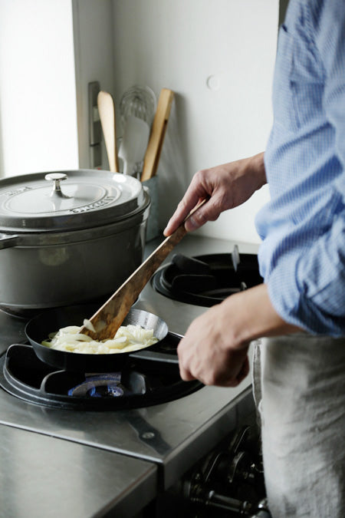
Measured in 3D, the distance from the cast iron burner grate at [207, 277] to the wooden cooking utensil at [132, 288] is 0.34 metres.
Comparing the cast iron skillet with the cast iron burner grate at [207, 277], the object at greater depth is the cast iron burner grate.
